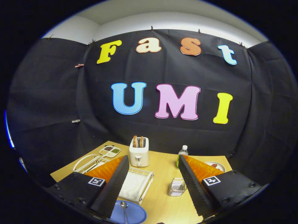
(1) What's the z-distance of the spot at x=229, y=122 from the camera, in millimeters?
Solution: 683
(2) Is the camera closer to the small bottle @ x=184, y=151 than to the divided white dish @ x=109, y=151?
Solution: Yes
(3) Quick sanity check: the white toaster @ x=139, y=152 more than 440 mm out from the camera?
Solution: Yes
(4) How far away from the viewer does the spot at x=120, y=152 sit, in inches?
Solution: 29.5
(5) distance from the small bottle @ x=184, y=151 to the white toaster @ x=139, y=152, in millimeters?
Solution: 270
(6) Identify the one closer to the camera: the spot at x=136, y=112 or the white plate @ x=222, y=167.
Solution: white plate @ x=222, y=167
